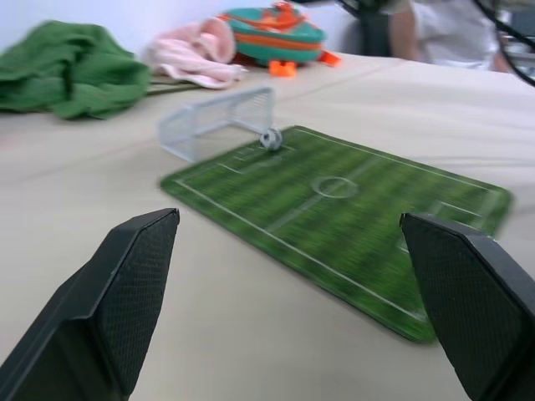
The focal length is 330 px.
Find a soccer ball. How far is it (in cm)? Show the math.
Position in the image: (272, 138)
Edges: (259, 139), (282, 139)
Size in the image = 282 - 259 = 23 px
Real size ≈ 2.4 cm
Distance from the camera = focal length × real size / size in the image = 330 × 2.4 / 23 = 34.4 cm
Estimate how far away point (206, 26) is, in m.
0.68
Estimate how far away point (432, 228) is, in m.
0.09
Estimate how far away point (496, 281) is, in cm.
6.3
